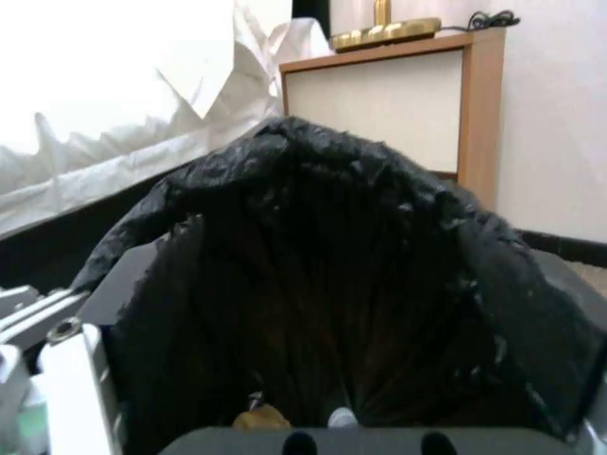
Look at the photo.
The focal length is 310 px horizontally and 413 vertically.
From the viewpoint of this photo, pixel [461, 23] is 0.804 m away.
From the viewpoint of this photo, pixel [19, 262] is 0.444 m away.
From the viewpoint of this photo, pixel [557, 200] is 0.769 m away.
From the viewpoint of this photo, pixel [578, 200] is 0.744 m away.
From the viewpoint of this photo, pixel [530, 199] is 0.805 m away.
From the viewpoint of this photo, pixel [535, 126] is 0.759 m away.
